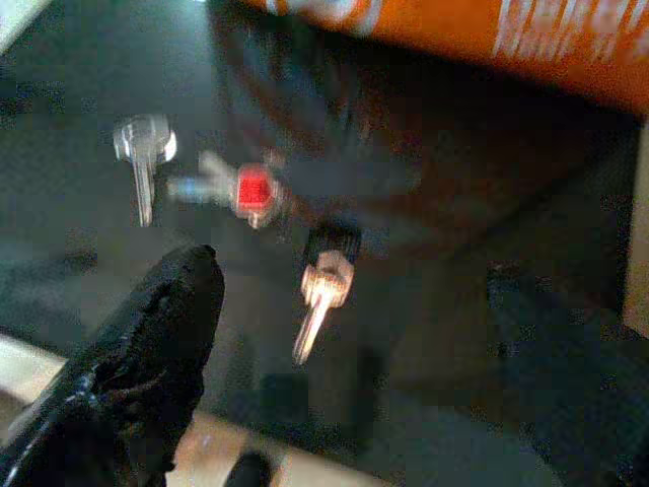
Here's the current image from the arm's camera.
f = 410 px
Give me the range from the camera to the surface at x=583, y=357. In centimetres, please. ~6.9 centimeters
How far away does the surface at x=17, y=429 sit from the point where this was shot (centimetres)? ~5.1 centimeters
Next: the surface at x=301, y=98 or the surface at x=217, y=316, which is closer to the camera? the surface at x=217, y=316
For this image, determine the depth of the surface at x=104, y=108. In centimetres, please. ~20.3 centimeters
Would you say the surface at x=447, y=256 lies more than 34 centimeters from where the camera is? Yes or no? no
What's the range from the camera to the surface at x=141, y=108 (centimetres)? ~20.4 centimeters
